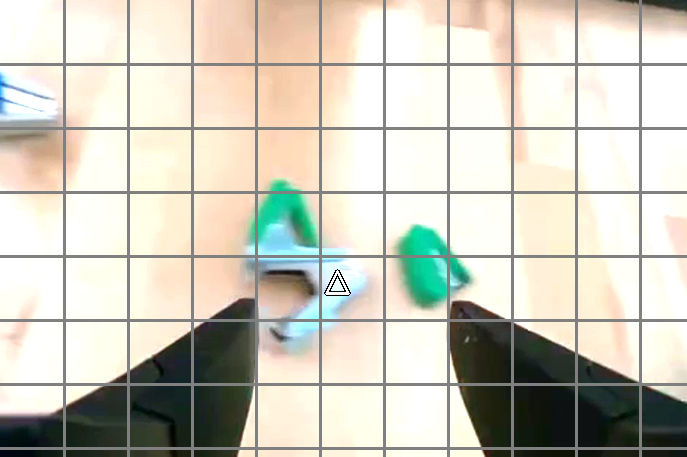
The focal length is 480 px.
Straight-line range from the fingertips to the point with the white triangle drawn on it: 0.11 metres.
